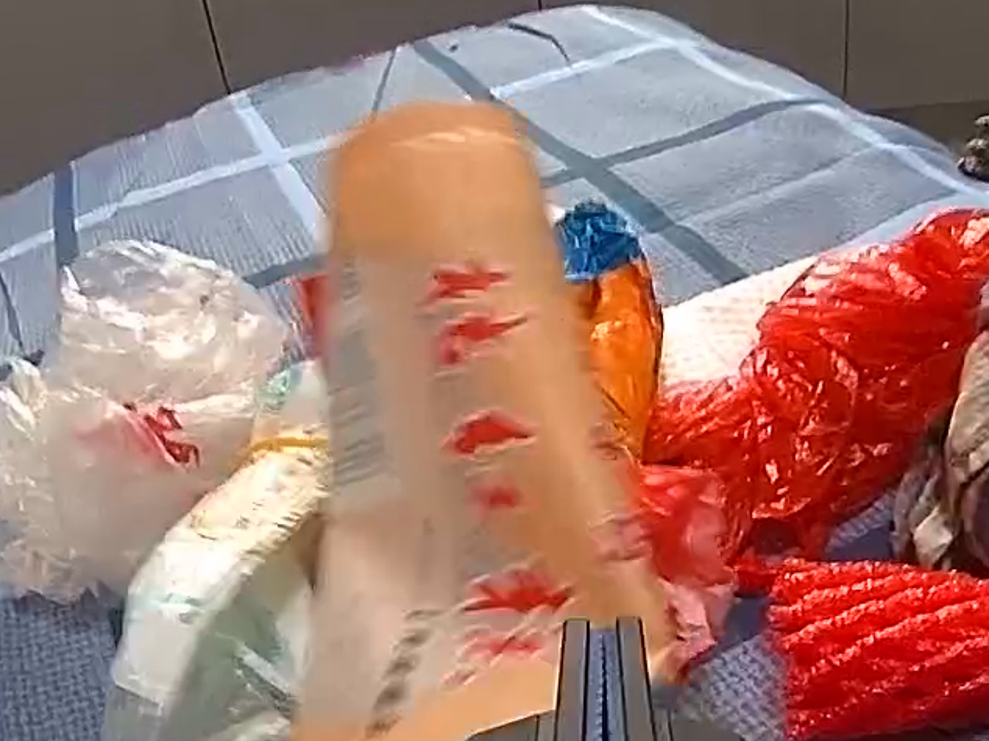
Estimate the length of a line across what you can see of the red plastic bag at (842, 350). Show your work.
Actual size ≈ 4.9 cm
Edge pixels: (789, 288), (918, 439)
Size in the image = √((918 − 789)² + (439 − 288)²) = 199 px
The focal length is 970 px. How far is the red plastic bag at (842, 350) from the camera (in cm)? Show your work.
Depth = focal length × actual size ÷ size in the image = 970 × 4.9 ÷ 199 = 23.9 cm
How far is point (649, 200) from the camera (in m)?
0.35
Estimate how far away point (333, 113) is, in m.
0.45
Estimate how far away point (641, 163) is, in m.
0.38
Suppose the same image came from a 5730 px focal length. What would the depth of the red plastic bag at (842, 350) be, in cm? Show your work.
Depth = focal length × actual size ÷ size in the image = 5730 × 4.9 ÷ 199 = 141.1 cm
